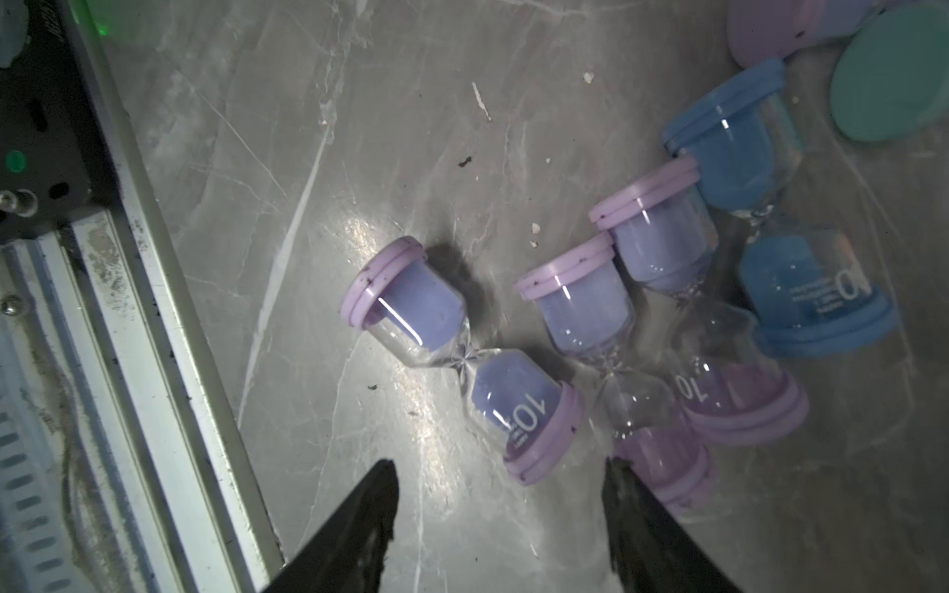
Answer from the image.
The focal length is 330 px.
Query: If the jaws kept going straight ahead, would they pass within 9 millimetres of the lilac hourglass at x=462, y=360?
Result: no
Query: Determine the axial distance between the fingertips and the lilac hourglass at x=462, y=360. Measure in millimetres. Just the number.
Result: 70
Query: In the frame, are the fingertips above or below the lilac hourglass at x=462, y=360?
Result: below
